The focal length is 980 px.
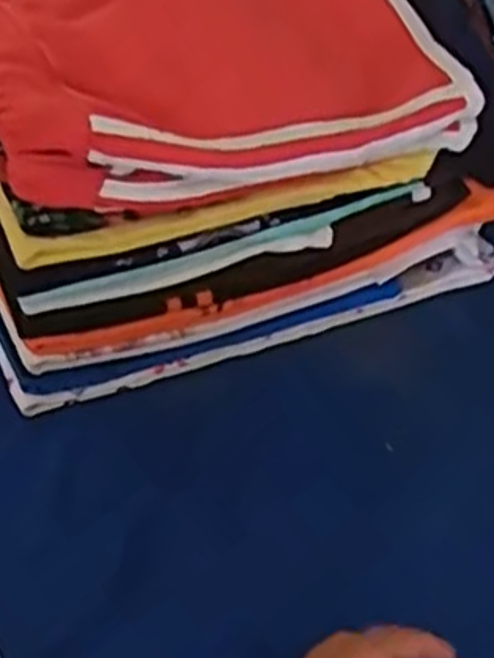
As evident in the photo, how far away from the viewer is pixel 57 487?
558 millimetres

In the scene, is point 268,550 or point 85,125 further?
point 268,550

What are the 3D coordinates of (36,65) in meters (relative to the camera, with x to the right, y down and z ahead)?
(-0.112, -0.138, 0.546)

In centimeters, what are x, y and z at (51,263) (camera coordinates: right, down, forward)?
(-10.5, -3.4, 53.6)

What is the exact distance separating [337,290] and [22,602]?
0.911 ft

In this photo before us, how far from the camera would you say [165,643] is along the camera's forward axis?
1.708ft

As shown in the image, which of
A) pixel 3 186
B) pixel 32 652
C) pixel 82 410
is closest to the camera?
pixel 32 652

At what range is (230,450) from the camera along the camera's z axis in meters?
0.575

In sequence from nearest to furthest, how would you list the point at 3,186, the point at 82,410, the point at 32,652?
the point at 32,652, the point at 3,186, the point at 82,410

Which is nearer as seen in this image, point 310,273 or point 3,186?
point 3,186

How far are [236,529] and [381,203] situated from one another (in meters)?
0.214

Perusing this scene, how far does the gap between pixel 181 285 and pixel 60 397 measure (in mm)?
99

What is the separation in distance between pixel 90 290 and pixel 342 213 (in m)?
0.155

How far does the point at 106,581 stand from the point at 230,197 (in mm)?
219

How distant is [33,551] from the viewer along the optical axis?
0.531 metres

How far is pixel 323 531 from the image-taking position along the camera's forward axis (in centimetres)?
57.8

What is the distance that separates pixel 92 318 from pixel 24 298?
0.146 feet

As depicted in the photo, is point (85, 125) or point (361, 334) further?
point (361, 334)

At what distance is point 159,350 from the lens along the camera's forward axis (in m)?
0.607

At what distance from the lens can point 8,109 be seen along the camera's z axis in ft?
1.671

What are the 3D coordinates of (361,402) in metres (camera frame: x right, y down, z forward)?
(0.070, 0.045, 0.604)

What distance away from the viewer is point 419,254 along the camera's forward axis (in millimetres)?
646

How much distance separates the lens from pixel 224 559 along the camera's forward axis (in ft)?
1.823
